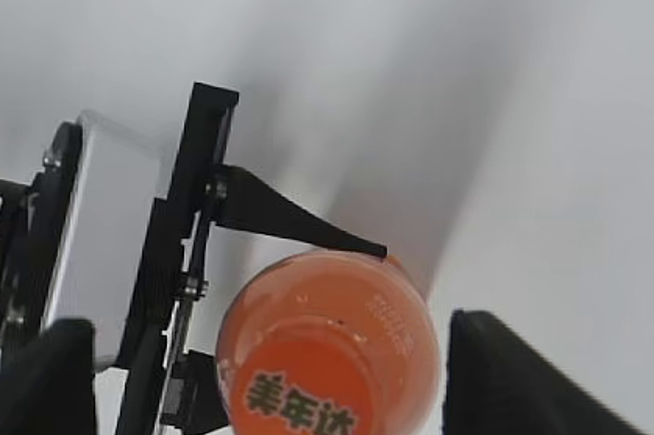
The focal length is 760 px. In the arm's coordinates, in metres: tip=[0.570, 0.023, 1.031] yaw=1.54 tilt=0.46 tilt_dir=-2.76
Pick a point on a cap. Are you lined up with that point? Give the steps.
Cap: pixel (317, 399)
Spot straight below the gripper: (298, 344)
Error right in the picture: about 0.004 m
Error up in the picture: about -0.011 m
Picture right, in the arm's axes = (cos(yaw), sin(yaw)) = (cos(1.54), sin(1.54)) = (0.031, 1.000)
Picture up, in the arm's axes = (-sin(yaw), cos(yaw)) = (-1.000, 0.031)
Move = error right * picture right + error up * picture up = 0.004 * (0.031, 1.000) + (-0.011) * (-1.000, 0.031) = (0.011, 0.004) m
Target = tip + move = (0.570, 0.023) + (0.011, 0.004) = (0.581, 0.027) m
Distance to move = sqrt(0.011^2 + 0.004^2) = 0.012 m
Lined up (within 0.02 m)? 0.012 < 0.02, so yes
